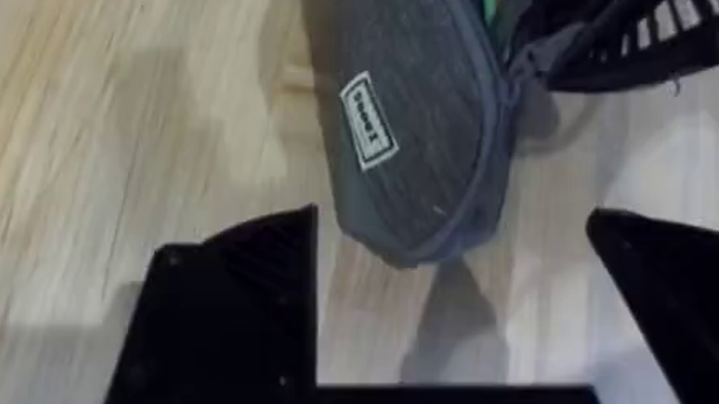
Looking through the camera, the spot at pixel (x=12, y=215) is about 23 centimetres away.
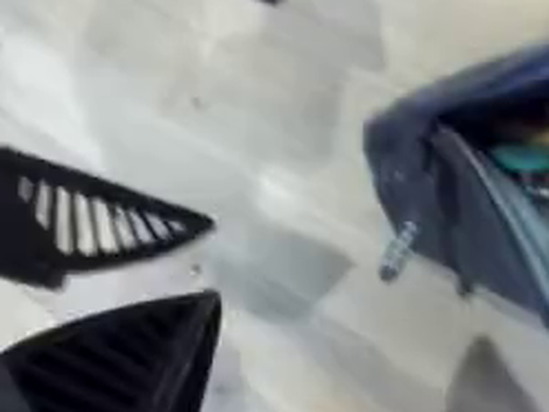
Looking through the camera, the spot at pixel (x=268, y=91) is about 45 centimetres away.
